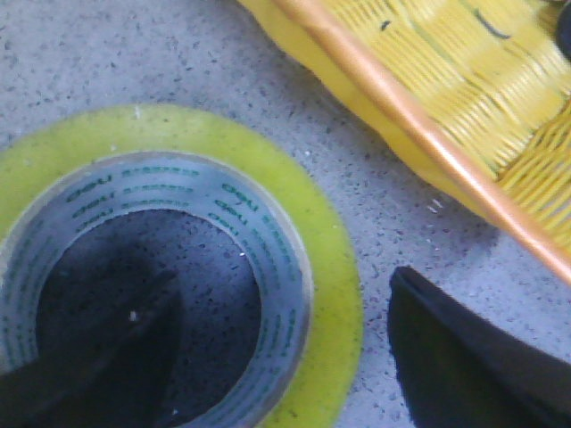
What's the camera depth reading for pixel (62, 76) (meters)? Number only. 0.171
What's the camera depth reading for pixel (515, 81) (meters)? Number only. 0.250
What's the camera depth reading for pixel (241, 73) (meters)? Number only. 0.197
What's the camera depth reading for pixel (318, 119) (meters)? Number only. 0.202
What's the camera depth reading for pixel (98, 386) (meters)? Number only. 0.065
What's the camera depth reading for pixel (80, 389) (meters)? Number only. 0.061
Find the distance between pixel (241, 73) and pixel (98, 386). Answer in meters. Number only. 0.156
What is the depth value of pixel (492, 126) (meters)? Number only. 0.231
